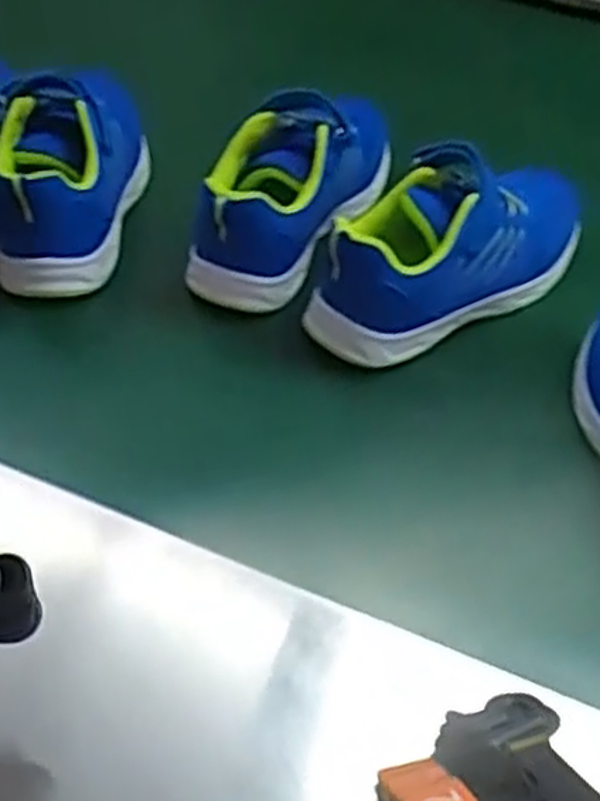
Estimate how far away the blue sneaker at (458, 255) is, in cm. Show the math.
Edge pixels: (302, 314), (575, 190)
Physical size across the line of sight ~ 19.5 cm
Apparent size = sqrt((575 - 302)**2 + (314 - 190)**2) = 300 px
Focal length ~ 940 px
Depth = focal length * physical size / apparent size = 940 * 19.5 / 300 = 61.1 cm
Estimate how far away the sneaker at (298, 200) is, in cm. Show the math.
Edge pixels: (362, 98), (197, 298)
Physical size across the line of sight ~ 17.8 cm
Apparent size = sqrt((362 - 197)**2 + (298 - 98)**2) = 259 px
Depth = focal length * physical size / apparent size = 940 * 17.8 / 259 = 64.6 cm
